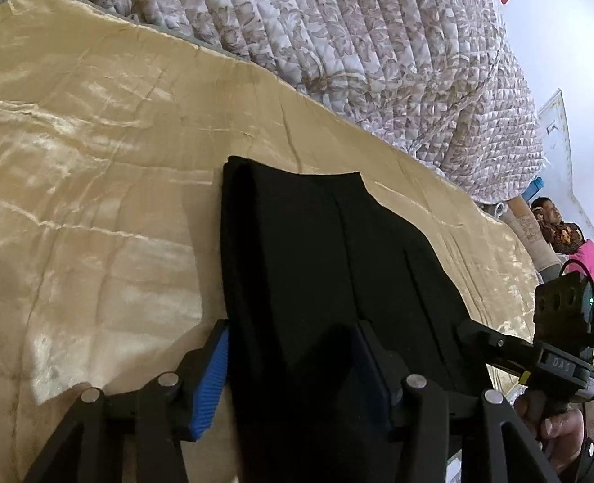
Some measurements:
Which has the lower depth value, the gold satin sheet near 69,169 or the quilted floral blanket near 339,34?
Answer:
the gold satin sheet
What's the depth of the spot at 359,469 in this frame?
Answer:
7.8 cm
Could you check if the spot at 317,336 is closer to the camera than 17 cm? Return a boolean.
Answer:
true
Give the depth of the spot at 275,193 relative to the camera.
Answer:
14.9 cm
